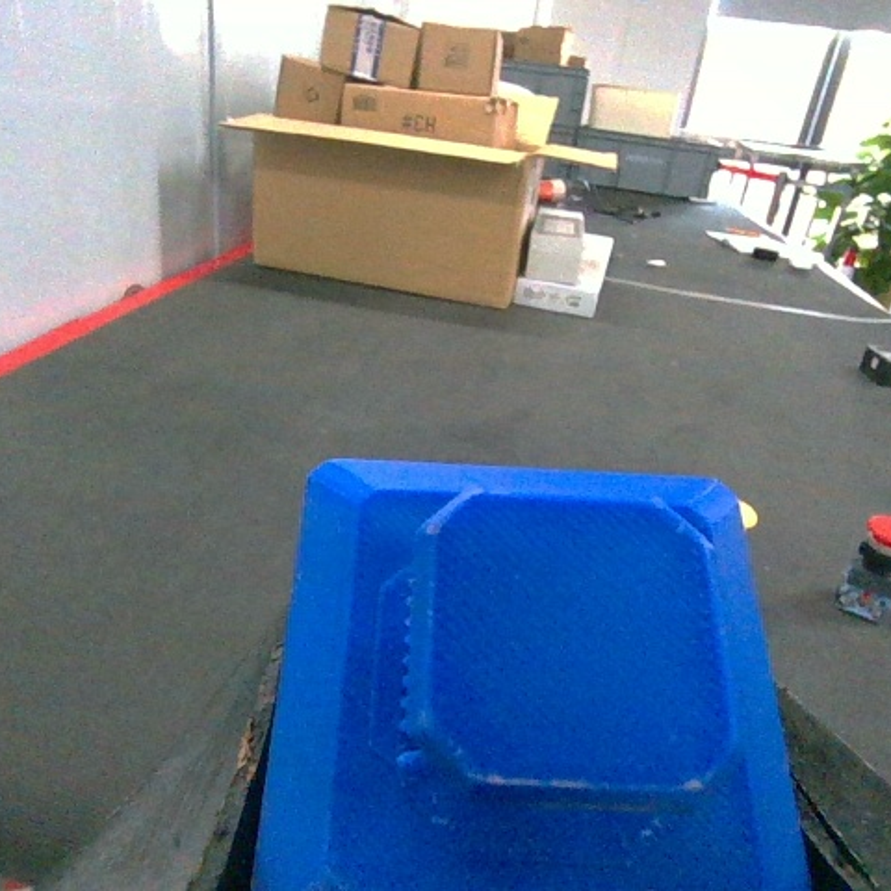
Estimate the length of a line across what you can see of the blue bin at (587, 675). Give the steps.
Real span ≈ 4.5 cm
Endpoints: (283, 675), (769, 675)
Apparent span = 769 - 283 = 486 px
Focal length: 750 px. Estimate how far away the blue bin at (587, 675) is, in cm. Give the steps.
Depth = focal length * real span / apparent span = 750 * 4.5 / 486 = 6.9 cm
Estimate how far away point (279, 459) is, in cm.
73.5
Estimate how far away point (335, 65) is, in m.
1.223
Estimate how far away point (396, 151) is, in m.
1.188
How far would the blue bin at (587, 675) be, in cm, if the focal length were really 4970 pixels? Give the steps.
Depth = focal length * real span / apparent span = 4970 * 4.5 / 486 = 46.0 cm
